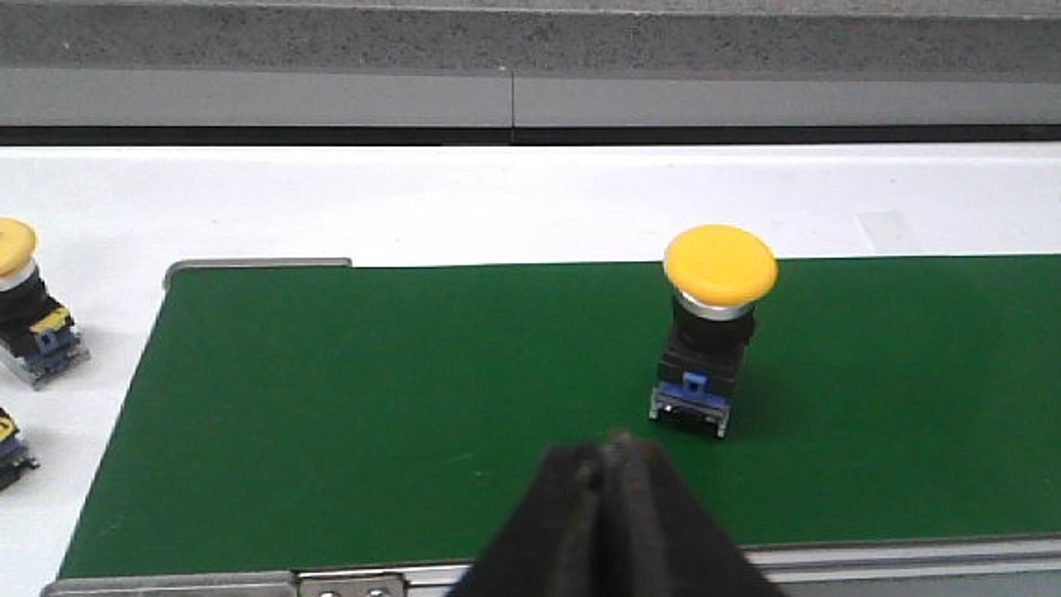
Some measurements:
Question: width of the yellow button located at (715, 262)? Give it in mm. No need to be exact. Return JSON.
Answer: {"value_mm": 38}

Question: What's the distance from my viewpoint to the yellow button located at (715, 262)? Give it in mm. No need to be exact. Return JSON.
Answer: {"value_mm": 307}

